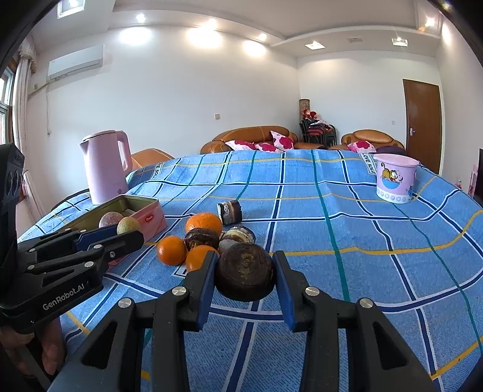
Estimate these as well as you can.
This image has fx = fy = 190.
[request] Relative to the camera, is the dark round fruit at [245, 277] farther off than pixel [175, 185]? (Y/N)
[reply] N
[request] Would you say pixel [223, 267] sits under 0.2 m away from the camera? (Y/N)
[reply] Y
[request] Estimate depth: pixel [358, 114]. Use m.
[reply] Looks like 3.058 m.
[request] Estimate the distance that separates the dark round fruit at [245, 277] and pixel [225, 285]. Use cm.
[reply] About 1.3 cm apart.
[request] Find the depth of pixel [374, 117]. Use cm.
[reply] 282.7 cm, roughly.
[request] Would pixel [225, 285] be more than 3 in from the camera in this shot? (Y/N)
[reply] Y
